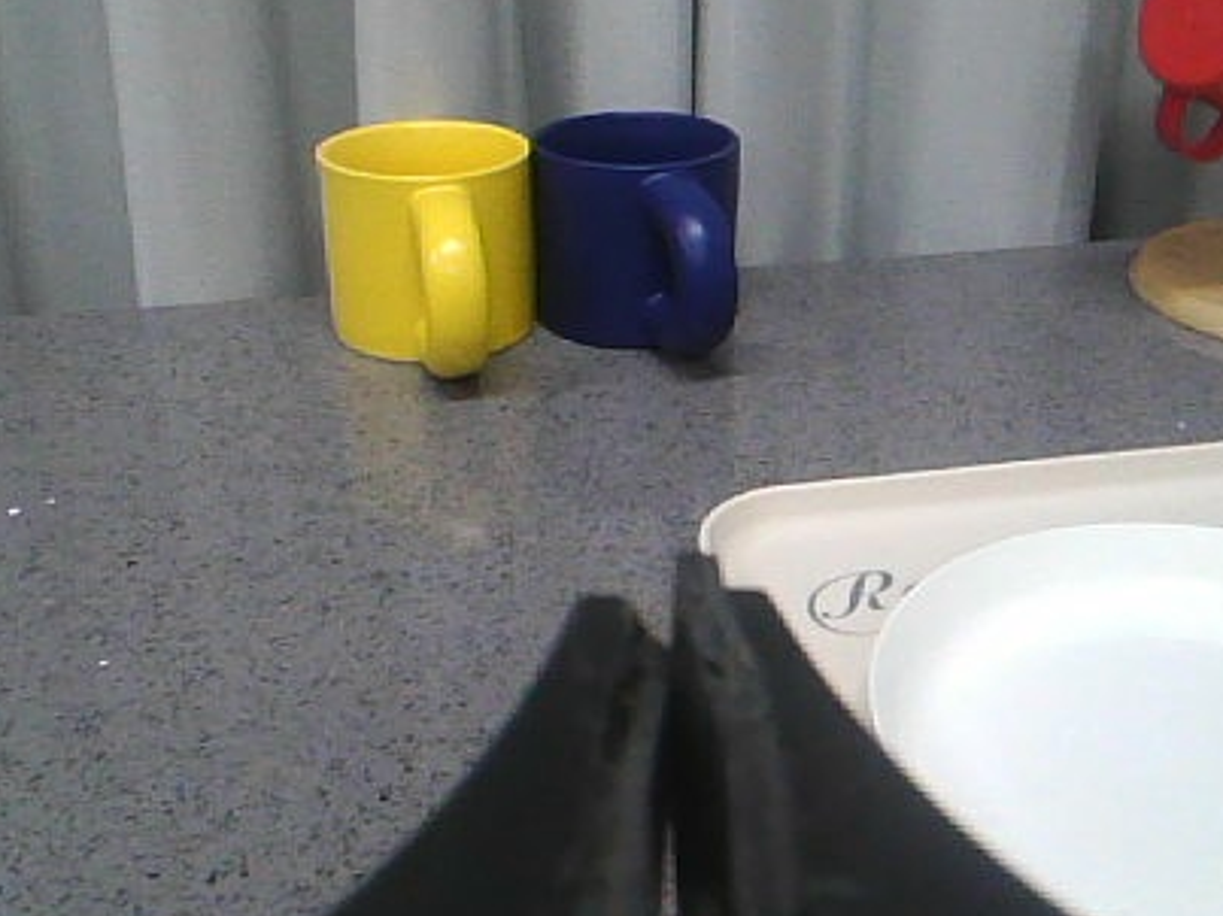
Measure the width of the yellow mug from the image. I need it in centimeters.
approx. 8.4 cm
Tell me the distance from the viewpoint to the yellow mug. I need it in centimeters.
approx. 57.5 cm
